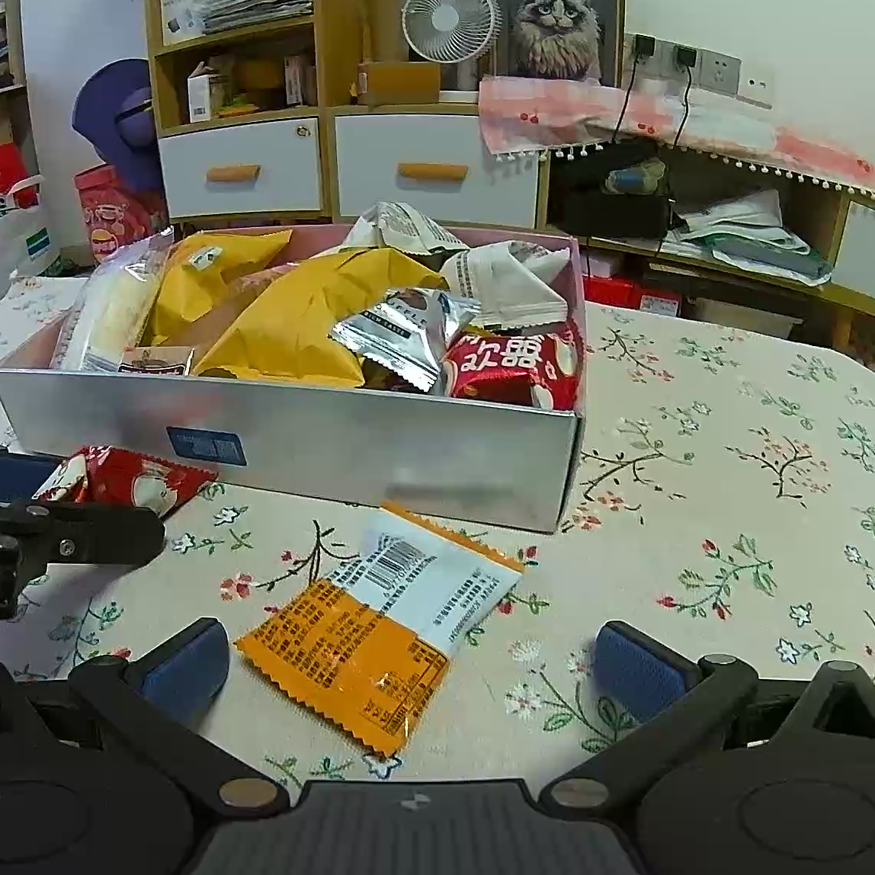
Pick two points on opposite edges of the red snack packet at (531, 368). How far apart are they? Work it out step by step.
Physical span ≈ 4.3 cm
Opposite edges: (447, 377), (579, 364)
Span in pixels = sqrt((579 - 447)^2 + (377 - 364)^2) = 133 px
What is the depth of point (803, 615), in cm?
15.5
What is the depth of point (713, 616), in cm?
15.8
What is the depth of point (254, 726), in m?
0.132
